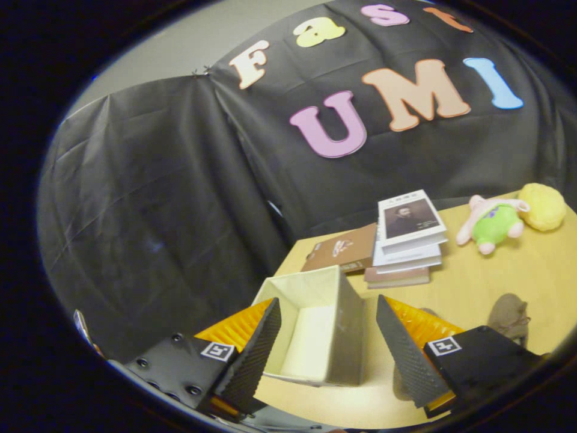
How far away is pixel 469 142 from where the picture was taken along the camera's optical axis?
1.609 ft

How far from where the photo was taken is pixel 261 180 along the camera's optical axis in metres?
1.105

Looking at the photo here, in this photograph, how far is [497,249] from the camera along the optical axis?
0.907 feet

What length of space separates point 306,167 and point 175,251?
77.3 cm

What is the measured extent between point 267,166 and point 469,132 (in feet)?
3.327

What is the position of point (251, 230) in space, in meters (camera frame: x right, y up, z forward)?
(-0.195, -0.082, 1.019)

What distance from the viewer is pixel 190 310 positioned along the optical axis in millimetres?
637

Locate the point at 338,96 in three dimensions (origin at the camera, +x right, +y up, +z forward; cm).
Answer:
(19.2, 63.7, 72.7)

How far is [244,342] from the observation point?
0.083 metres

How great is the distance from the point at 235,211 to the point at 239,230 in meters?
0.107

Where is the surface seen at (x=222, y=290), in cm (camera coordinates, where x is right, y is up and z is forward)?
(-31.2, -36.7, 79.1)

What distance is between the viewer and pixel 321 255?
65.7 cm

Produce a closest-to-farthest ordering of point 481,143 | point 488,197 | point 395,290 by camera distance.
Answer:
point 395,290 → point 481,143 → point 488,197

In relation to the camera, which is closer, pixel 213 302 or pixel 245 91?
pixel 213 302

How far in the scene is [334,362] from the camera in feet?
0.627

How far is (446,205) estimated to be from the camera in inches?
25.86

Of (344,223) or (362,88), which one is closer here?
(362,88)

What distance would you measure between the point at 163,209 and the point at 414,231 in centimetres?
88.3

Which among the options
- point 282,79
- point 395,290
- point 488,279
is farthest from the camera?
point 282,79

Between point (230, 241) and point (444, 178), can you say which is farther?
point (230, 241)

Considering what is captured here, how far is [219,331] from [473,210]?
24.94 inches

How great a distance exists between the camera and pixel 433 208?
0.444 meters

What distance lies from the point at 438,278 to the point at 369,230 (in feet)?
0.945
